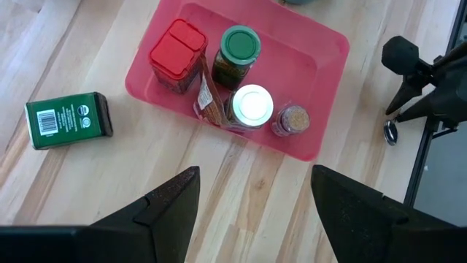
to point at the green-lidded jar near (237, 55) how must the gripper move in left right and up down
left by 9 mm, up by 48 mm
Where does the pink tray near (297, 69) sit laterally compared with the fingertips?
right by 88 mm
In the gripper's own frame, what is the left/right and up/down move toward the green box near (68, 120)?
left by 214 mm, down by 27 mm
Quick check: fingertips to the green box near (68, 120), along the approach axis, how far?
177 mm
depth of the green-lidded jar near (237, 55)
251 mm
